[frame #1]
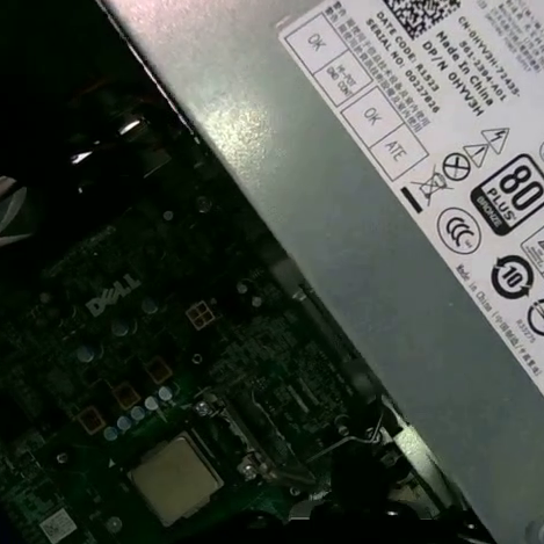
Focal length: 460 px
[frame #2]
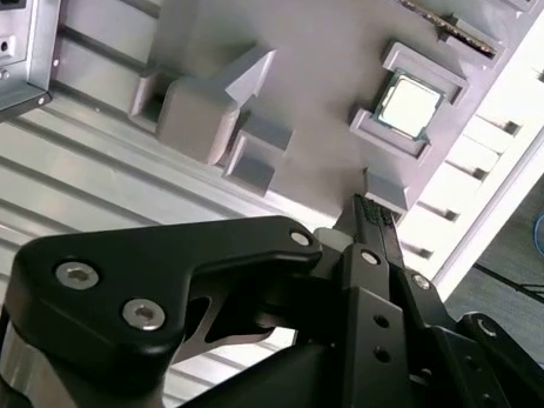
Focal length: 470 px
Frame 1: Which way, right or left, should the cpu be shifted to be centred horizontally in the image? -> right
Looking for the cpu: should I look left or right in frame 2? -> right
